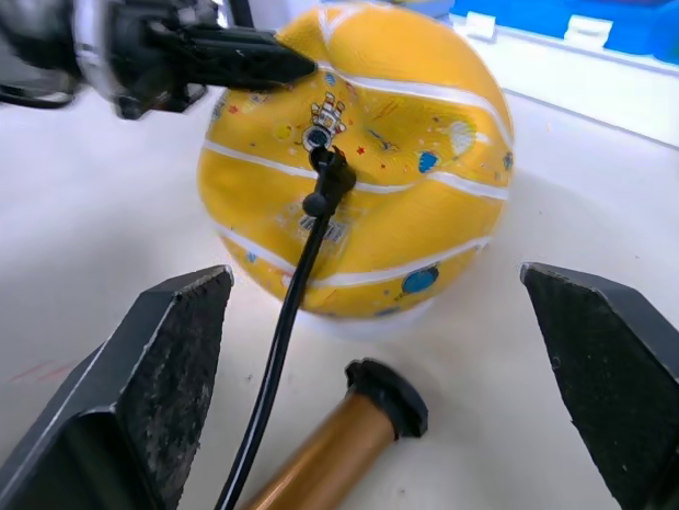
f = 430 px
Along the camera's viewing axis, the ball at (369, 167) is 22.4 cm out.
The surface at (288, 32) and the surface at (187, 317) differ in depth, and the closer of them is the surface at (187, 317).
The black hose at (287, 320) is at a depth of 19.2 cm.
